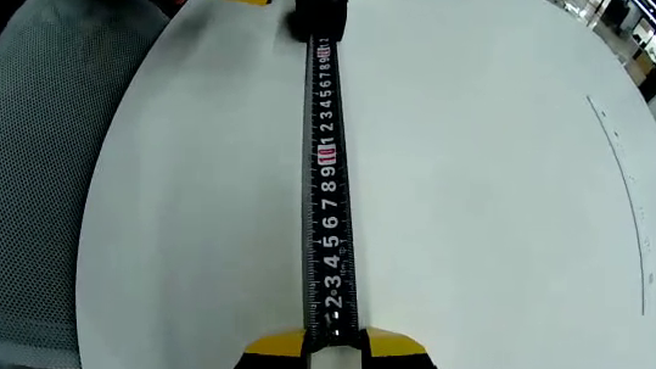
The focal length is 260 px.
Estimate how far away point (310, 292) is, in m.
0.120
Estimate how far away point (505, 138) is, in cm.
16.6
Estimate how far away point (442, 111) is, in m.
0.172
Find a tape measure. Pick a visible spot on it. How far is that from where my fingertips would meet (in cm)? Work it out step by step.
Where the fingertips would meet: pixel (334, 327), depth ≈ 12.5 cm
Tape measure: pixel (326, 221), depth ≈ 13.4 cm
Forward = object depth - fingertip depth = 13.4 - 12.5 = 0.9 cm
Right of the fingertips ≈ -0.4 cm
Down from the fingertips ≈ -5.6 cm
Straight-line distance = √(forward² + right² + down²) = √(0.9² + (-0.4)² + (-5.6)²) = 5.7 cm
